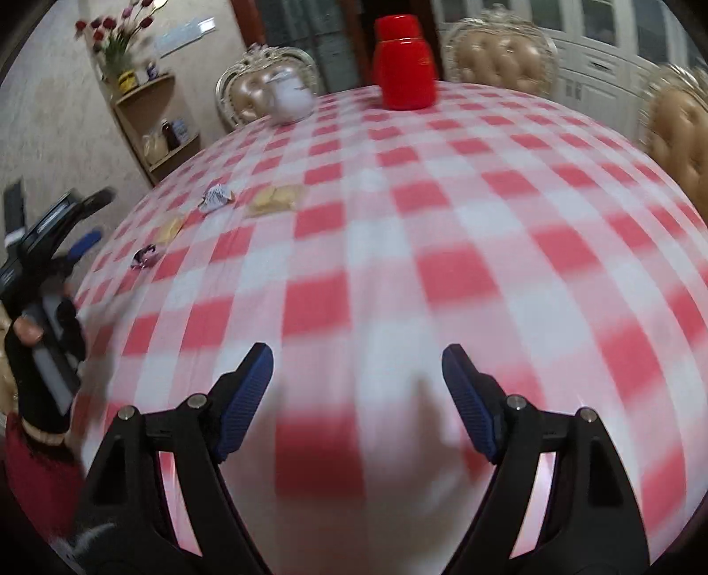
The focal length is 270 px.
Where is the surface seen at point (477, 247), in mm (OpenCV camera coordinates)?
(101, -26, 215)

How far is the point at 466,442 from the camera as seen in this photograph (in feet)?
0.399

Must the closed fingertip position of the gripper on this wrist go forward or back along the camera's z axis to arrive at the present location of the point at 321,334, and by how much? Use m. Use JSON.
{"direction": "forward", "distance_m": 0.064}

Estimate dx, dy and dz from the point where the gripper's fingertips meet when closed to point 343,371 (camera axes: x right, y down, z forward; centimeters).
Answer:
(-1.0, 2.4, 4.1)

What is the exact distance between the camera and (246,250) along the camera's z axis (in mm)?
284

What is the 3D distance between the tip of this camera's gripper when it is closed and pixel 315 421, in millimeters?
62

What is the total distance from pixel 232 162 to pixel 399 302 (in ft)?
1.819

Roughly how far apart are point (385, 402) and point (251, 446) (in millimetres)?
94

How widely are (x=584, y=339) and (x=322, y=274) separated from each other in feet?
0.707

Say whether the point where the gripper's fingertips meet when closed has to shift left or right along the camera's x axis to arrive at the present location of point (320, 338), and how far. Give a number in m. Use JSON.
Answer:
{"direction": "left", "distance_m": 0.028}

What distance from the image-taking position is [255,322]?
0.213m

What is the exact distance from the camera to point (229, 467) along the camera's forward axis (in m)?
0.134

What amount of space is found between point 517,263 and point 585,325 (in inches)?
3.00

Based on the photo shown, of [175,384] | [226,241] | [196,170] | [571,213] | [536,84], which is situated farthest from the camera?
[536,84]

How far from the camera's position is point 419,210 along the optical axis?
0.867ft

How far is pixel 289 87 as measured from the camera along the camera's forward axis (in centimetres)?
57.0

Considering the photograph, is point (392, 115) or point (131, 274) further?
point (392, 115)

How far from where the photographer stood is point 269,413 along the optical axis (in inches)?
6.22

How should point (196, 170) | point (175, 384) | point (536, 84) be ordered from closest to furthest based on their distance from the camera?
1. point (175, 384)
2. point (196, 170)
3. point (536, 84)

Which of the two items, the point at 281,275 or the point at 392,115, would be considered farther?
the point at 392,115

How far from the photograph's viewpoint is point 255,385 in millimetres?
98

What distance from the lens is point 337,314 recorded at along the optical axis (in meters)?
0.202

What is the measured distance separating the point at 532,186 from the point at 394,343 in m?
0.246

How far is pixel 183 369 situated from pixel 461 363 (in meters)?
0.220

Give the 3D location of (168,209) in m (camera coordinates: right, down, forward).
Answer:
(-0.407, -0.148, 0.471)

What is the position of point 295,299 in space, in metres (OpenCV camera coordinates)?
(-0.052, 0.018, 0.222)
